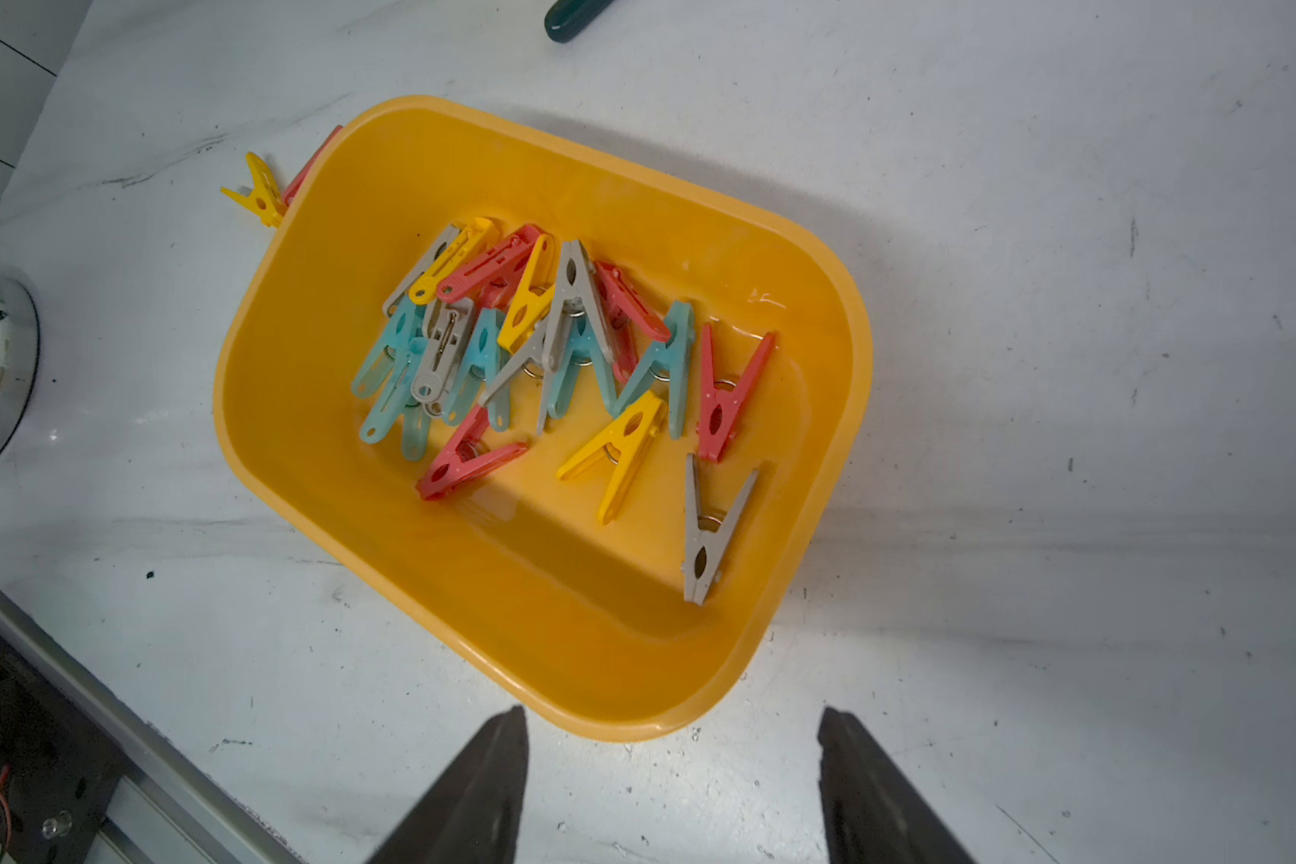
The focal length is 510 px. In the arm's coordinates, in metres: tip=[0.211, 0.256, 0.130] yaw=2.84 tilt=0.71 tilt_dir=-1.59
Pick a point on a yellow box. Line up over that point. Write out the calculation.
Yellow box: at (552, 594)
Spot straight below the gripper: (723, 681)
Gap right in the picture ≈ -0.084 m
Gap up in the picture ≈ 0.019 m
Picture right, in the arm's axes = (cos(yaw), sin(yaw)) = (cos(2.84), sin(2.84)) = (-0.955, 0.297)
Picture up, in the arm's axes = (-sin(yaw), cos(yaw)) = (-0.297, -0.955)
Move = gap right · picture right + gap up · picture up = -0.084 · (-0.955, 0.297) + 0.019 · (-0.297, -0.955) = (0.075, -0.043) m
Goal = tip + move = (0.211, 0.256) + (0.075, -0.043) = (0.286, 0.213) m
Length of the move = √(0.075² + (-0.043)²) = 0.086 m
Lined up before the move (within 0.02 m)? 0.086 ≥ 0.02, so no
